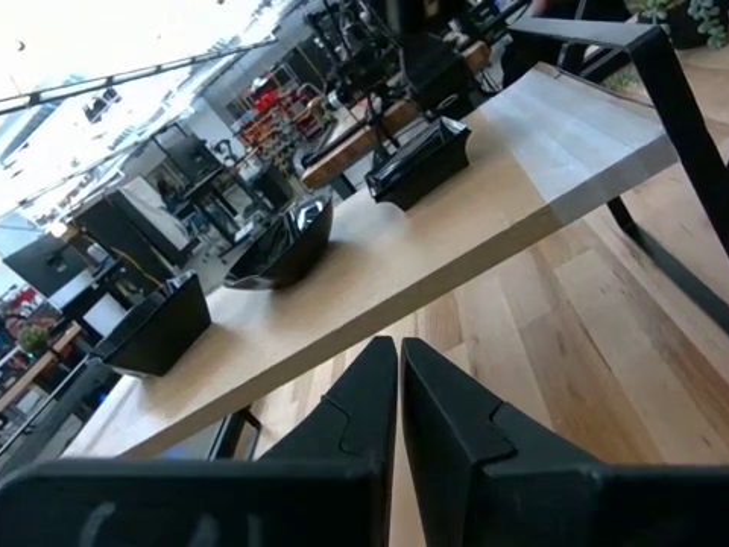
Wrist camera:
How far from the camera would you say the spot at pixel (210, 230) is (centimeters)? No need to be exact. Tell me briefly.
Estimated at 341 cm.
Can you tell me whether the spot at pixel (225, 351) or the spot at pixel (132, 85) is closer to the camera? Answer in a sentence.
The spot at pixel (225, 351) is in front.
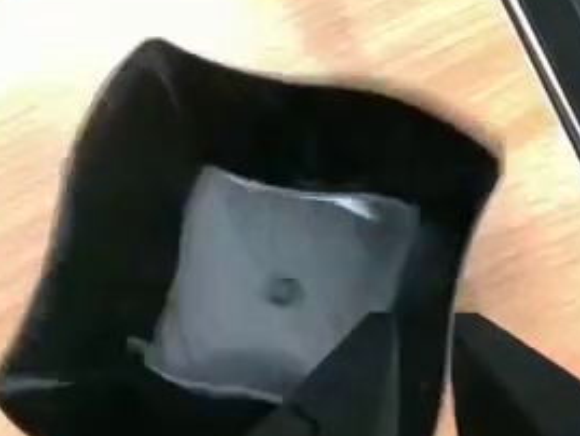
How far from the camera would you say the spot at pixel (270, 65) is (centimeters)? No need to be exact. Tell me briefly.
Estimated at 18 cm.
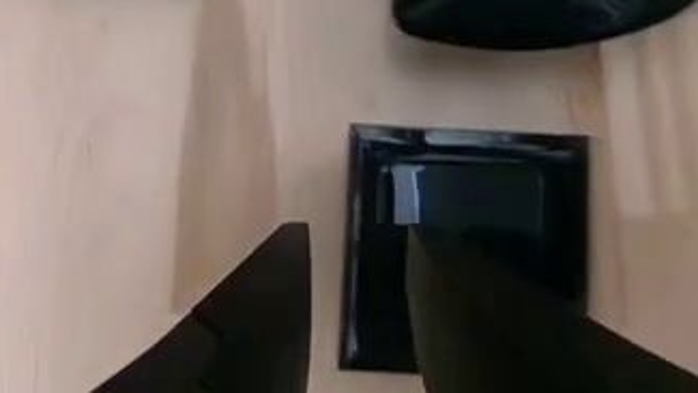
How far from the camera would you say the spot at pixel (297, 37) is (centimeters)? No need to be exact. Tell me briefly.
Estimated at 20 cm.
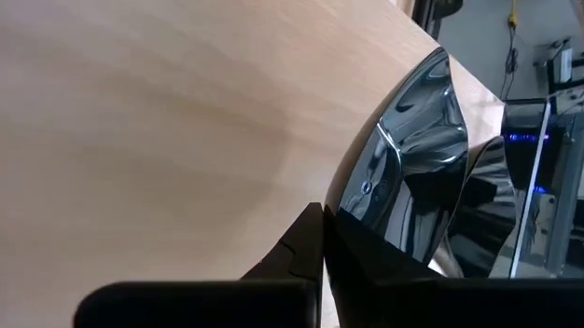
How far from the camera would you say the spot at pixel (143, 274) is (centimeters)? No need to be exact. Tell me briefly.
Estimated at 11 cm.
